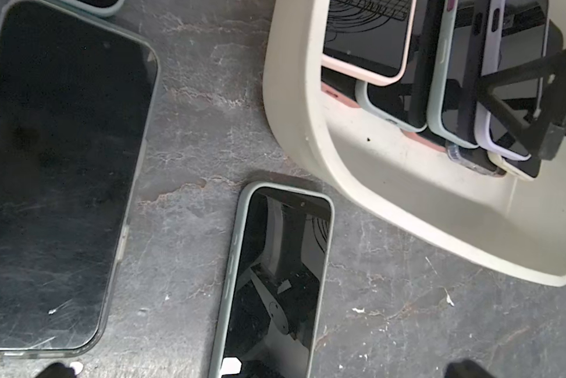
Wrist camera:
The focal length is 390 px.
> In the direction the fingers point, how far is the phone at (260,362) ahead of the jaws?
around 106 mm
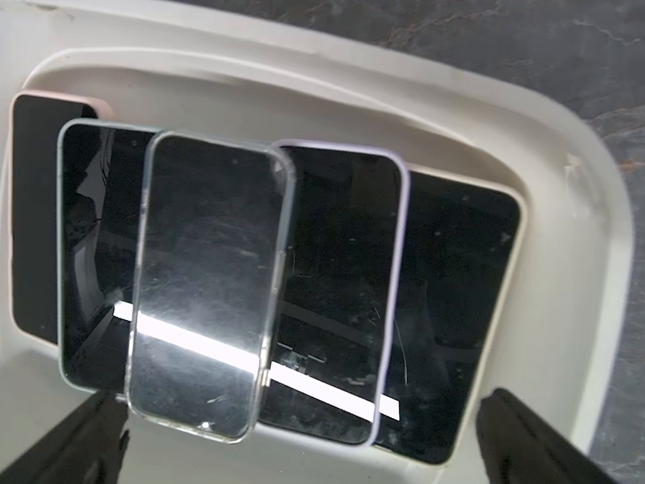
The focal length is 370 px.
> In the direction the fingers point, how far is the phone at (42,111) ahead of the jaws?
around 155 mm
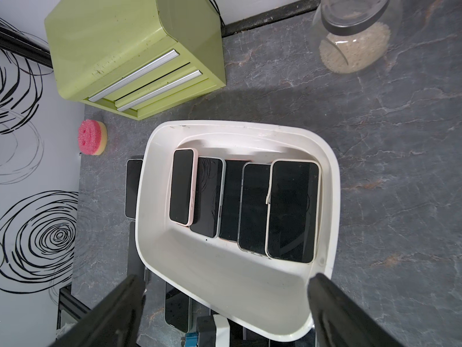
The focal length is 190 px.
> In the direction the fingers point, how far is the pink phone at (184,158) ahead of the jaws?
around 318 mm
